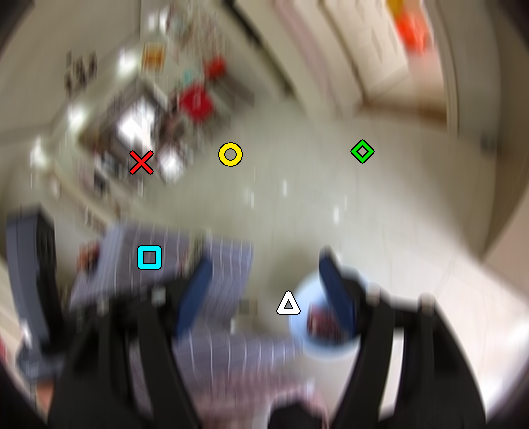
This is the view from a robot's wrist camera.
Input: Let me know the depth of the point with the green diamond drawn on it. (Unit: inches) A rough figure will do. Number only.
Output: 44
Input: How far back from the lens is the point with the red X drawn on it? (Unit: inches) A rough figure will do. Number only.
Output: 175
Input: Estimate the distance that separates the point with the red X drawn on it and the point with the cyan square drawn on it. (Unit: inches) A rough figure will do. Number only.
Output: 204
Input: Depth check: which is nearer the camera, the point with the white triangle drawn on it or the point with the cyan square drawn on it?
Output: point with the cyan square drawn on it
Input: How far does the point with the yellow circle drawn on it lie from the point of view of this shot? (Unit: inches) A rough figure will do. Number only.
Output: 83
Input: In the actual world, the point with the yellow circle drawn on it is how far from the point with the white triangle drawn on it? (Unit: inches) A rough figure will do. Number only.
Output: 66
